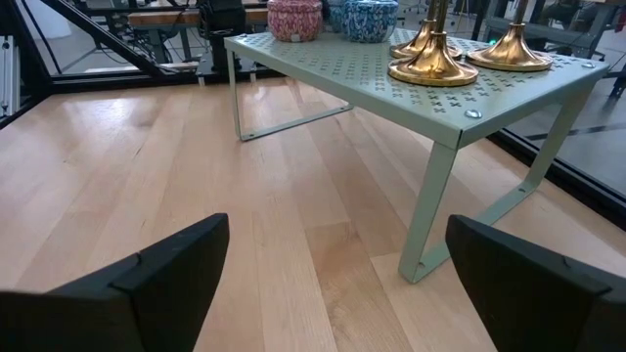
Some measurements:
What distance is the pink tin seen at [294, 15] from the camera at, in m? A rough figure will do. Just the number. 0.35
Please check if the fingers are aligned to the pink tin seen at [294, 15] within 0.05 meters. nope
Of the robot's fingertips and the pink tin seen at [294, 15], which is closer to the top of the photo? the pink tin seen at [294, 15]
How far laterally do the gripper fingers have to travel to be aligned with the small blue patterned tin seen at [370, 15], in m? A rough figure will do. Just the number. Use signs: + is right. +0.05
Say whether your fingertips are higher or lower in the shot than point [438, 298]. higher
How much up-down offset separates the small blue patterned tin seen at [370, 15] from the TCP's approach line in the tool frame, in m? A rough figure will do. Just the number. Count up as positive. +0.10
